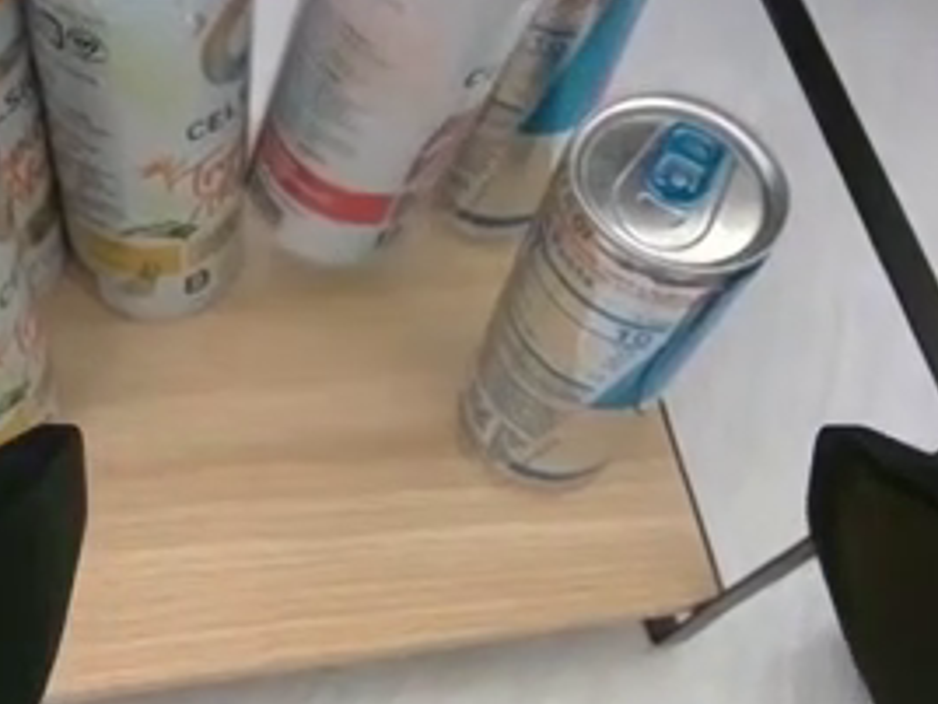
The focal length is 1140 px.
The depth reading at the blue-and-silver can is 27.1 cm.
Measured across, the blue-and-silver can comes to 4.9 cm.
